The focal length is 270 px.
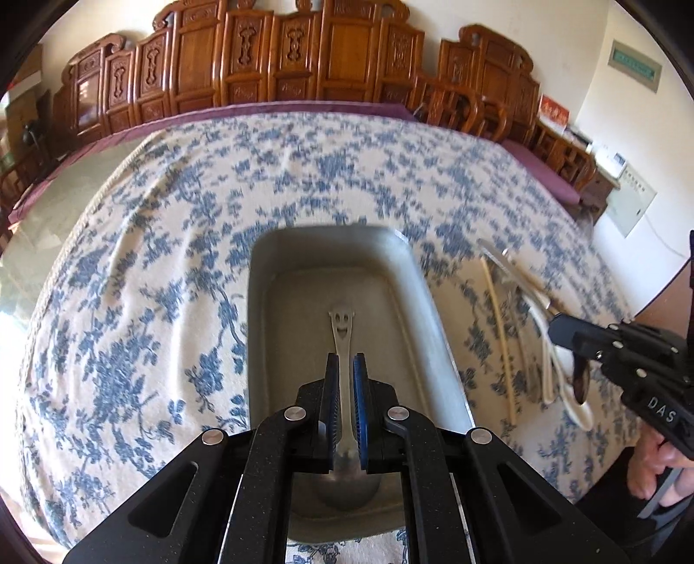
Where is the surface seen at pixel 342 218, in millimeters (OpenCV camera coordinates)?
(-5, -87, 297)

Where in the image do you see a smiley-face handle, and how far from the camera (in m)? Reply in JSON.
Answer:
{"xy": [341, 329], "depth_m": 0.212}

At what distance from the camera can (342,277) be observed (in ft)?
0.80

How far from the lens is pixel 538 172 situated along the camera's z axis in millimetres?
825

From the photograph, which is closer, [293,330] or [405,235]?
[293,330]

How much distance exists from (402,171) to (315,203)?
173mm

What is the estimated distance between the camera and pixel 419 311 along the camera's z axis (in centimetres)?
19.5

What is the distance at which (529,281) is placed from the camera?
11.21 inches

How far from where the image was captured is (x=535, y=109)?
1009mm

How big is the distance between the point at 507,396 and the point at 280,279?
230 mm

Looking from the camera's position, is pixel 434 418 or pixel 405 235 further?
pixel 405 235

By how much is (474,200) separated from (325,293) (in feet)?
1.00

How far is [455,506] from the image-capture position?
42 mm

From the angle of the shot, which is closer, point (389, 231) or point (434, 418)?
point (434, 418)

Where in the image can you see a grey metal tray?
(260, 313)

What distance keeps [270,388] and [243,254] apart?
5.38 inches

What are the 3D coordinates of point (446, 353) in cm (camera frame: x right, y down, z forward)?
(6.3, 3.6, 15.7)

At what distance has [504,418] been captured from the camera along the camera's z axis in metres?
0.18

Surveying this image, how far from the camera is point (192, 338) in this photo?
19.0cm
